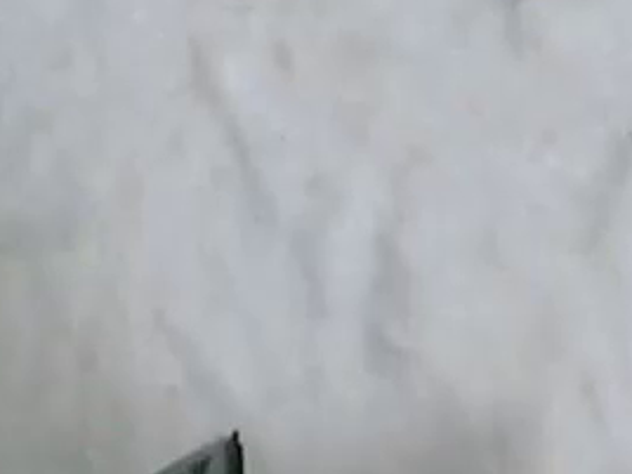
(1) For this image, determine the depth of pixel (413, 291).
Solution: around 158 mm
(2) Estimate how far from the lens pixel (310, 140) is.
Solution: around 167 mm
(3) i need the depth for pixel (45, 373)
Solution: around 168 mm
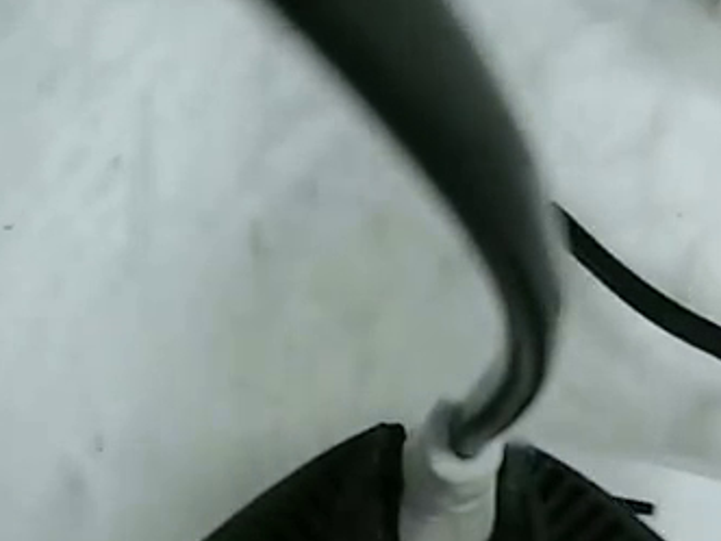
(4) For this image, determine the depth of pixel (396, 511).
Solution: around 128 mm
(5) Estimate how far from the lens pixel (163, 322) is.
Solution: around 195 mm
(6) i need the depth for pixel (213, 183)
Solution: around 201 mm
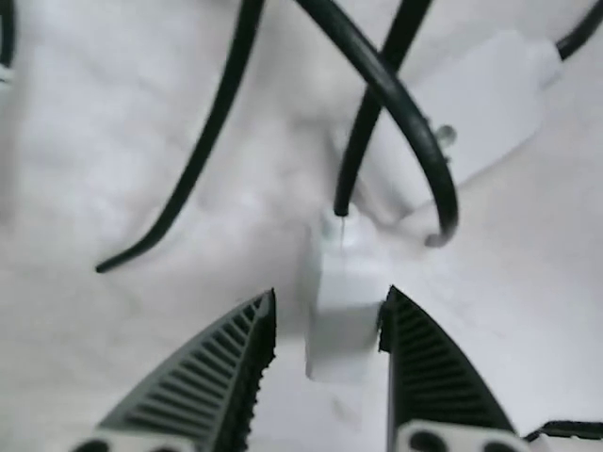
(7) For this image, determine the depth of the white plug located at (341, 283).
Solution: around 115 mm
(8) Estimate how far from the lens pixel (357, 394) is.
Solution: around 174 mm
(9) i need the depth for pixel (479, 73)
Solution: around 98 mm
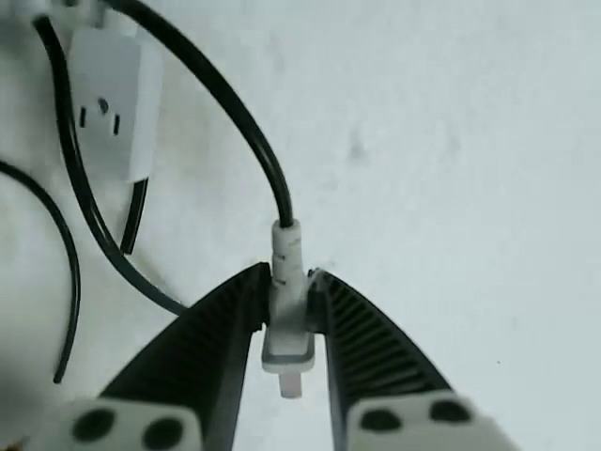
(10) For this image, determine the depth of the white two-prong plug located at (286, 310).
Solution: around 126 mm
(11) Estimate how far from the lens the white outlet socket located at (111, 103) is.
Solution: around 148 mm
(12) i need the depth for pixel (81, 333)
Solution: around 184 mm
